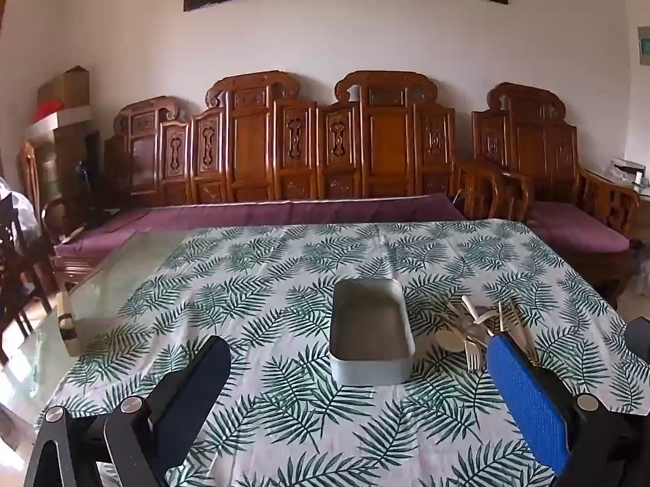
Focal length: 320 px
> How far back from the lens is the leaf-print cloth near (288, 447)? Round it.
33 centimeters
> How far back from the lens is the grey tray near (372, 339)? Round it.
51 centimeters
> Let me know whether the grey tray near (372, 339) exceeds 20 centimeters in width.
nope
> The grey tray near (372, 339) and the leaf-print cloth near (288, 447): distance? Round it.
23 centimeters
